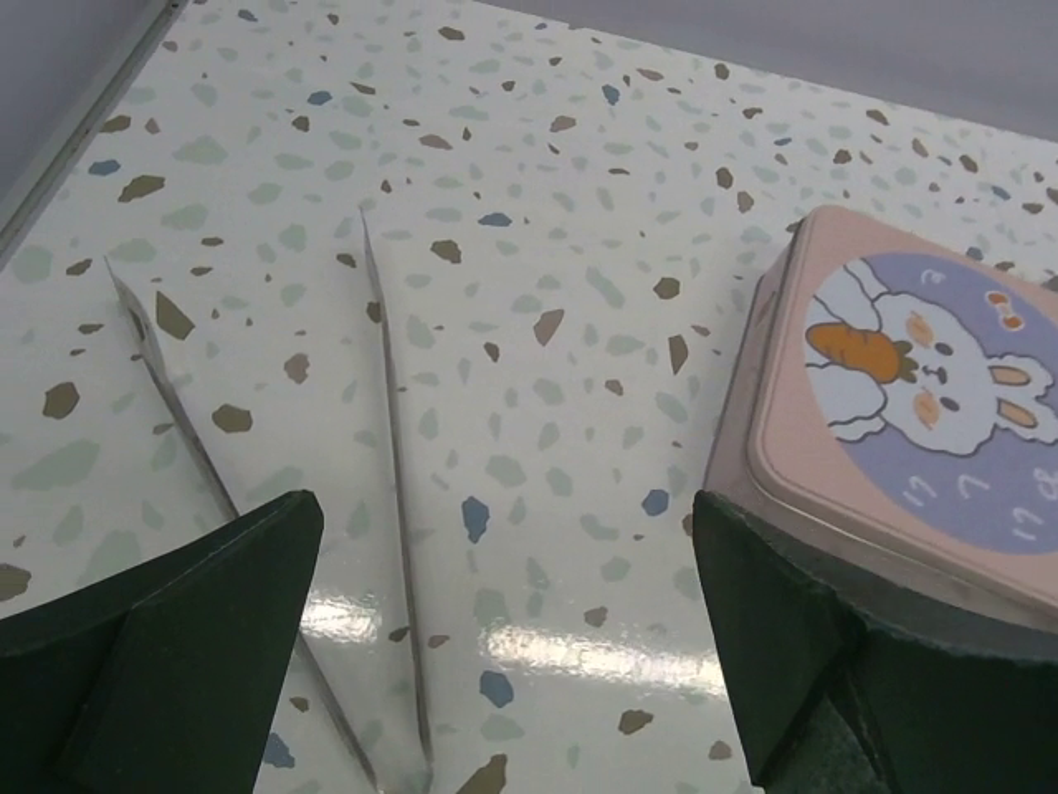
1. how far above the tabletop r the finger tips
0.147 m
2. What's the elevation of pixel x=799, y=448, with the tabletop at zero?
0.059 m
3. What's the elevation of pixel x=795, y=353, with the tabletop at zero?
0.059 m
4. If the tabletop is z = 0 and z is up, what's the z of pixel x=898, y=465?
0.059 m
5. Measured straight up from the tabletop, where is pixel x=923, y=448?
0.059 m
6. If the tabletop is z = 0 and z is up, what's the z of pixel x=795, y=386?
0.059 m
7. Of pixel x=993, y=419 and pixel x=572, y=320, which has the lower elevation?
Pixel x=572, y=320
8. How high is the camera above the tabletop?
0.289 m
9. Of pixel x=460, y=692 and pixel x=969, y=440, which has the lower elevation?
Pixel x=460, y=692
